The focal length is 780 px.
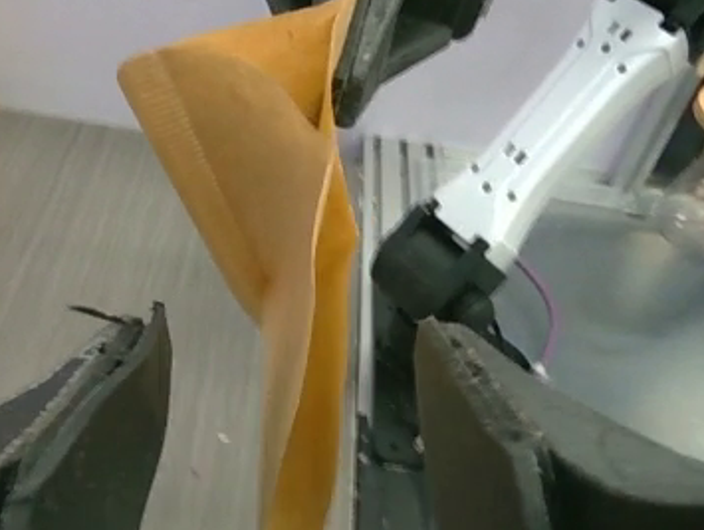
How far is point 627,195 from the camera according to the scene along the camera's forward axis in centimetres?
87.6

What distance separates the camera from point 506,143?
0.540 m

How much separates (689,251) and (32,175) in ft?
2.197

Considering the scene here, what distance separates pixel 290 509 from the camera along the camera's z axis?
0.116 meters

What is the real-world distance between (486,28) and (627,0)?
28.1cm

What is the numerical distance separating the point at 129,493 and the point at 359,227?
0.645 m

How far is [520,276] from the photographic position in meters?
0.751

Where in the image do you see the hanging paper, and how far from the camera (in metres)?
[266, 217], 0.125 metres

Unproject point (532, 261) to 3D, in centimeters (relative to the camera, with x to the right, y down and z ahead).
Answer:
(17.5, -0.4, 77.3)

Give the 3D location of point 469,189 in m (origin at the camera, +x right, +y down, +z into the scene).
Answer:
(0.080, -0.052, 0.543)

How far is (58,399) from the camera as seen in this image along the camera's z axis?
0.318 ft

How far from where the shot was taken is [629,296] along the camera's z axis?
762 mm

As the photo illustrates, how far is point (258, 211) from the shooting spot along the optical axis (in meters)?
0.126

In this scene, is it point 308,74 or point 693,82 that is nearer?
point 308,74

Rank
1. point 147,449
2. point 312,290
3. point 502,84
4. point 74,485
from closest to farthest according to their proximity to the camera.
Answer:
point 74,485 → point 312,290 → point 147,449 → point 502,84

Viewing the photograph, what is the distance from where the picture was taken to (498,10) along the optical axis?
2.536 ft

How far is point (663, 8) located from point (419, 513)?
375mm

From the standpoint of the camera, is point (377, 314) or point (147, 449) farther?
point (377, 314)
